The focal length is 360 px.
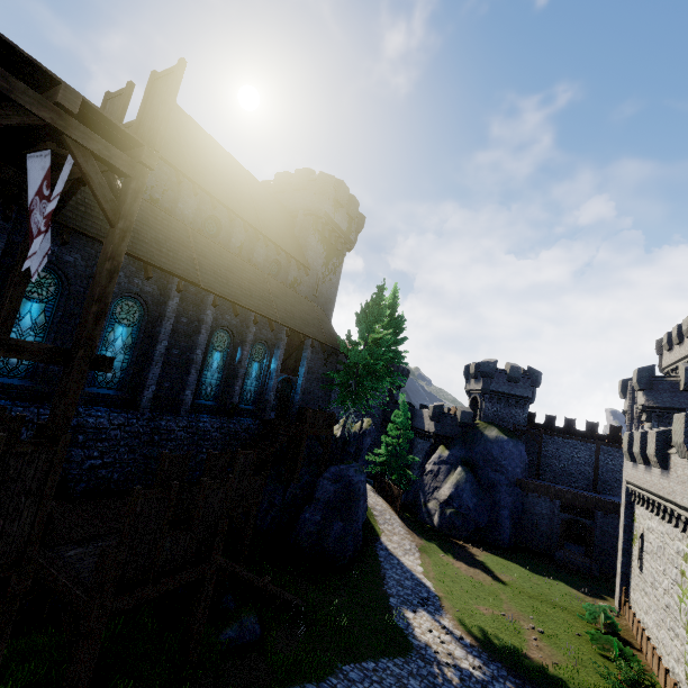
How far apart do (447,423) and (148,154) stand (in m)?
39.2

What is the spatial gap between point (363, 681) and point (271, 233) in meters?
24.2

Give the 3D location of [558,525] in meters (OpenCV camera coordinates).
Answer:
(19.13, 16.22, 32.34)

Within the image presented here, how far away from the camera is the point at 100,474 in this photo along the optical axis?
13.1 meters

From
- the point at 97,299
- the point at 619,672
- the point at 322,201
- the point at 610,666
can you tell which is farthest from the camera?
the point at 322,201

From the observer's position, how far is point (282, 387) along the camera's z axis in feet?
81.6

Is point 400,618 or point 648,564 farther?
point 648,564

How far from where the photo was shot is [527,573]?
26.8m

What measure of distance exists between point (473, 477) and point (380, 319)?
19.5 m

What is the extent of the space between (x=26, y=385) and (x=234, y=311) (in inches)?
351

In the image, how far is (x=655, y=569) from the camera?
19247 mm

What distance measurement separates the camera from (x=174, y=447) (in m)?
15.9

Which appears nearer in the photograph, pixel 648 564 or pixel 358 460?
pixel 648 564

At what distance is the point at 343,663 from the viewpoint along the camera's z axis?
42.6ft

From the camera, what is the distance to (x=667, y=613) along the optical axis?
17.3 meters

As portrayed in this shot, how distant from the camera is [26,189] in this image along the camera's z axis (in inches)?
343

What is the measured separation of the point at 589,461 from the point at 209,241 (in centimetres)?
4198

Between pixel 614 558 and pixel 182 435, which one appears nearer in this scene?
pixel 182 435

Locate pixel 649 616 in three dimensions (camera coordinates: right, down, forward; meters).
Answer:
(16.41, 14.67, 19.52)

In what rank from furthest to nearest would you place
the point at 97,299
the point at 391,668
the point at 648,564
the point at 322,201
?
the point at 322,201, the point at 648,564, the point at 391,668, the point at 97,299

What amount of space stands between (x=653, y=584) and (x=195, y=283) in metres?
28.2

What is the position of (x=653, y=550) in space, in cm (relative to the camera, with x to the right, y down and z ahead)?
(1695, 1129, 1986)

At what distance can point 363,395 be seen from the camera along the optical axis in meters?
26.3
